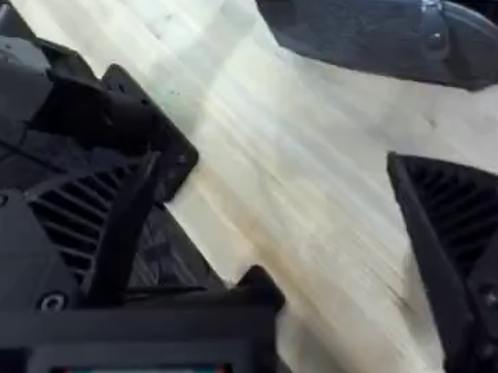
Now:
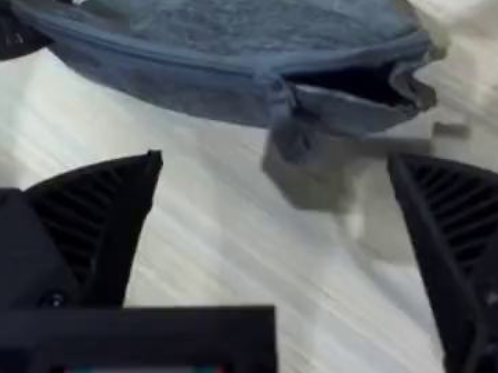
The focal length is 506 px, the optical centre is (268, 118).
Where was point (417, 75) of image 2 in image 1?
out of view
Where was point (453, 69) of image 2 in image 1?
out of view
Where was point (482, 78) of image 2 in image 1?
out of view
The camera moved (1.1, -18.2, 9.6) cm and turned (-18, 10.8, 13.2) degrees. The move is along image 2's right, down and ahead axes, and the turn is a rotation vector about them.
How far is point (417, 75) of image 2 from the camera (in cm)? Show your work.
Match in image 1: out of view, so can't triangulate
Depth by eye ≈ 27.3 cm
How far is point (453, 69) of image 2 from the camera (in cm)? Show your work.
Match in image 1: out of view, so can't triangulate
Depth by eye ≈ 26.6 cm
